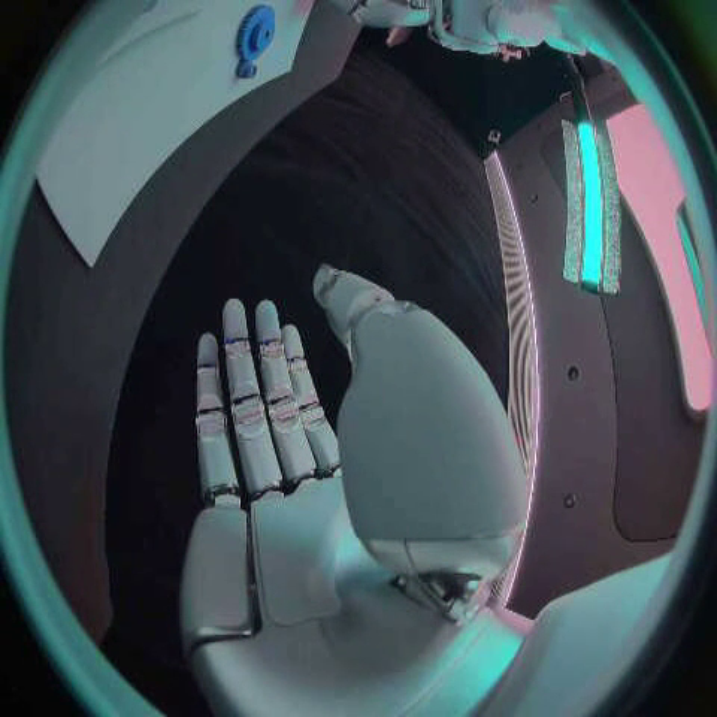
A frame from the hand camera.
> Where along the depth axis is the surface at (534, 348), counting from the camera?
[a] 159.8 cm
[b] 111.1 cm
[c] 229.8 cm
[b] 111.1 cm
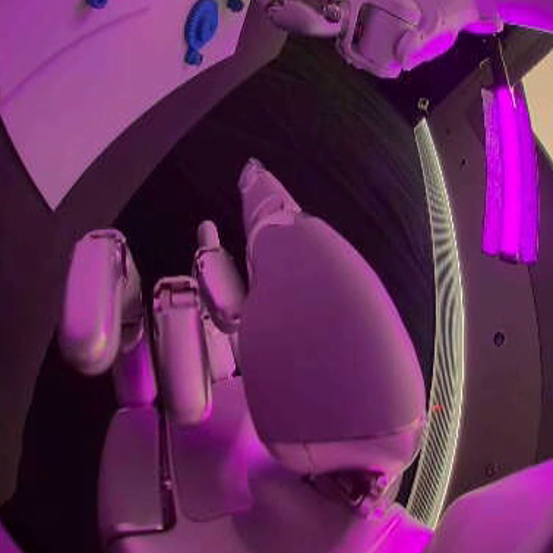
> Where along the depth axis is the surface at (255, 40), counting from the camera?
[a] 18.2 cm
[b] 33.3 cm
[b] 33.3 cm
